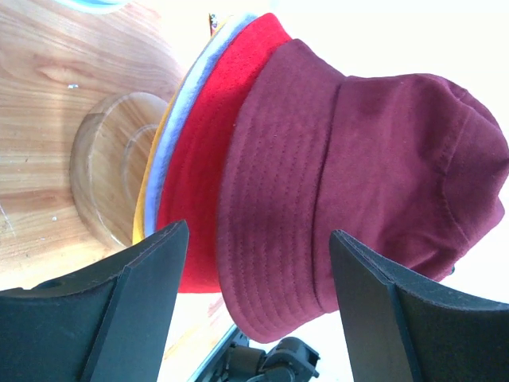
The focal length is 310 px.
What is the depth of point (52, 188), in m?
0.23
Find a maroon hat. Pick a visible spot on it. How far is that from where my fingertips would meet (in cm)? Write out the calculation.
Where the fingertips would meet: at (257, 232), depth ≈ 14.9 cm
Maroon hat: at (393, 161), depth ≈ 17.3 cm
Forward = object depth − fingertip depth = 17.3 − 14.9 = 2.4 cm
Right of the fingertips ≈ 7.6 cm
Down from the fingertips ≈ -3.7 cm
Straight-line distance = √(forward² + right² + down²) = √(2.4² + 7.6² + (-3.7)²) = 8.8 cm
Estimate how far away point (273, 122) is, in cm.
16.8
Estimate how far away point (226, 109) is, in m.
0.18
